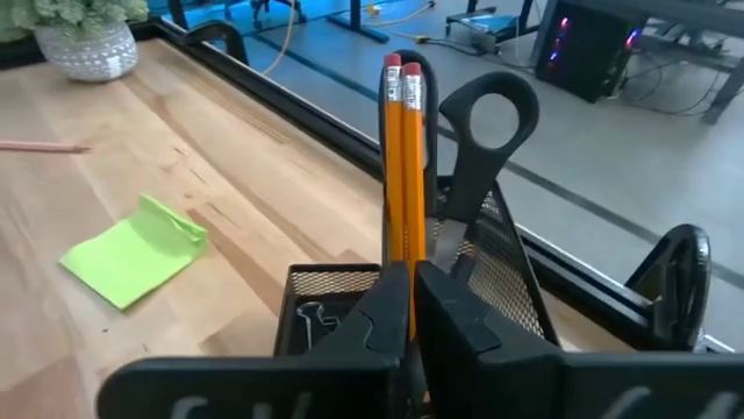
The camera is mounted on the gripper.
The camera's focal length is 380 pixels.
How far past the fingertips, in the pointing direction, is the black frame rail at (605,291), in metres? 0.110 metres
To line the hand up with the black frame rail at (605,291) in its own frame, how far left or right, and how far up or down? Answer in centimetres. right by 13.3 centimetres and down by 7.7 centimetres
